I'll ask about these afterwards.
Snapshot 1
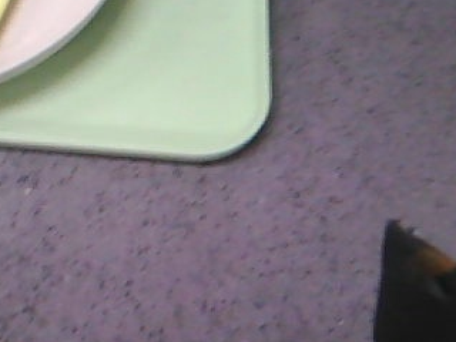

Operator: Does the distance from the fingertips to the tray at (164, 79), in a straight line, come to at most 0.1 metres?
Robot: No.
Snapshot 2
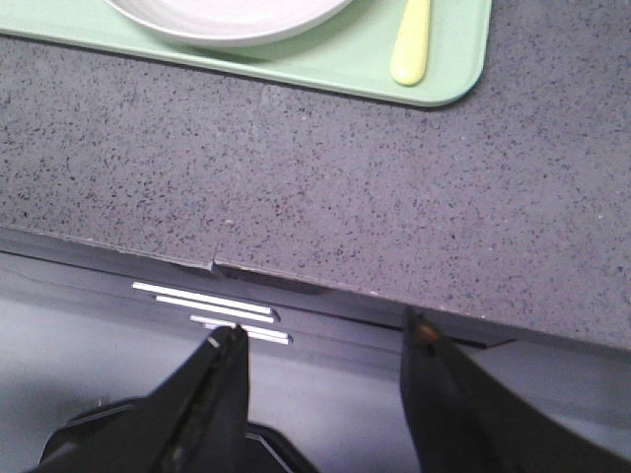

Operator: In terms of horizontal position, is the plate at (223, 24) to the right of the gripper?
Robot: No.
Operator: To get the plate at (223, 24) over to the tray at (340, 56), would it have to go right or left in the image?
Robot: Right.
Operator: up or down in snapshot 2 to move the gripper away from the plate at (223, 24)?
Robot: Down.
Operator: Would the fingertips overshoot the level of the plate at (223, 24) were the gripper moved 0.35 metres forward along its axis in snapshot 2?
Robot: Yes.
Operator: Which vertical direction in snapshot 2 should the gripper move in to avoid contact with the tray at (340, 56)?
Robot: Down.
